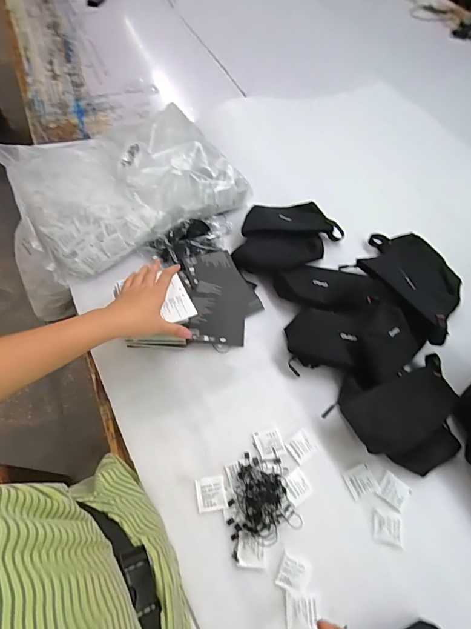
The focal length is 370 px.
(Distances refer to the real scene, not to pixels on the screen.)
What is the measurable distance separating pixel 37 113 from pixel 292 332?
0.902m

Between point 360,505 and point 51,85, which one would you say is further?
point 51,85

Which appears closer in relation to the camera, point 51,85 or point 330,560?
point 330,560

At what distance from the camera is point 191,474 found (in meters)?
0.518

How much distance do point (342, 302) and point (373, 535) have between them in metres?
0.364

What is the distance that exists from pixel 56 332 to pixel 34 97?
36.55 inches

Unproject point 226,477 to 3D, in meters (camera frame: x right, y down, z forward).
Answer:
(-0.012, 0.231, 0.518)

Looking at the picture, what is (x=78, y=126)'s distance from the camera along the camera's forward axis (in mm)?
961

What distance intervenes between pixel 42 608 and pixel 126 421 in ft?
1.113

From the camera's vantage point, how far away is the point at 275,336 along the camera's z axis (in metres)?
0.652

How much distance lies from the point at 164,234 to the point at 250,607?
60.2cm

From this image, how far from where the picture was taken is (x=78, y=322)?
434mm

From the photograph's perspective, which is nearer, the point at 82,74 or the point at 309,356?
the point at 309,356

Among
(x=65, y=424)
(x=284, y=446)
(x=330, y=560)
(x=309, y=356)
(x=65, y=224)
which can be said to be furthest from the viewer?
(x=65, y=424)

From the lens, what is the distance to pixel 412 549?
49.2 centimetres

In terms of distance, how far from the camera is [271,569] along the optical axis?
46.4cm

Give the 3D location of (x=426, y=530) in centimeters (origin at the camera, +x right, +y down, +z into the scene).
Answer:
(26.4, 29.8, 50.7)

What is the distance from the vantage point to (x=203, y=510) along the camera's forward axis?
0.496 metres

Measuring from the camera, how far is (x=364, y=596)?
0.456 meters

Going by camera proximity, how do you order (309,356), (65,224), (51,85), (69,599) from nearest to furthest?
(69,599) < (309,356) < (65,224) < (51,85)

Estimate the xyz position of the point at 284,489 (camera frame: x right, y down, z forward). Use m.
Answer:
(0.068, 0.243, 0.508)

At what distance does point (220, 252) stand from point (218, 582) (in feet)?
1.698

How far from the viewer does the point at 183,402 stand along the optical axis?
1.889 feet
